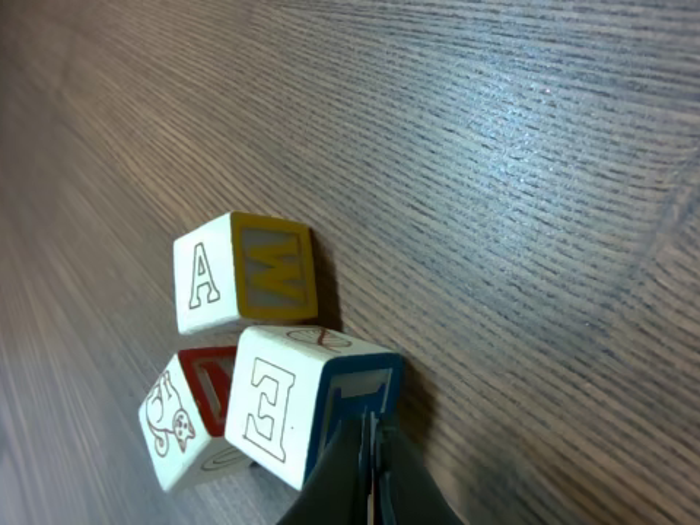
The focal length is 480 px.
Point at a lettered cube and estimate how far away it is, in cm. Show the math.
Location: (183, 409)
Opposite edges: (182, 350), (200, 482)
Size in the image = √((200 − 182)² + (482 − 350)²) = 133 px
True size ≈ 3.9 cm
Depth = focal length × true size ÷ size in the image = 480 × 3.9 ÷ 133 = 14.1 cm
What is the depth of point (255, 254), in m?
0.13
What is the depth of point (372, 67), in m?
0.14
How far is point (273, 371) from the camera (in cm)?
11.0
